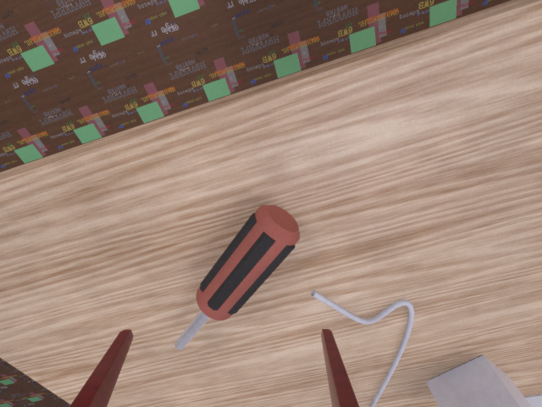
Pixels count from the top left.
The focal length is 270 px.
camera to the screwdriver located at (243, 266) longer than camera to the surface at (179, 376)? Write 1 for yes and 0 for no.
0
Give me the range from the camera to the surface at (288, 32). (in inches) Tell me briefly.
The scene depth at the surface at (288, 32) is 26.6 in.
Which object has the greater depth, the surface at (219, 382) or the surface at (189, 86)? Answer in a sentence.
In terms of distance to the camera, between the surface at (219, 382) and the surface at (189, 86) the larger belongs to the surface at (189, 86).
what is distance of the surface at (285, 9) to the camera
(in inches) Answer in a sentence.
Measured from the camera, the surface at (285, 9) is 25.6 in away.
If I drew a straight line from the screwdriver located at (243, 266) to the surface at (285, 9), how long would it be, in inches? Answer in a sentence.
Taking depth into account, the screwdriver located at (243, 266) and the surface at (285, 9) are 28.7 in apart.
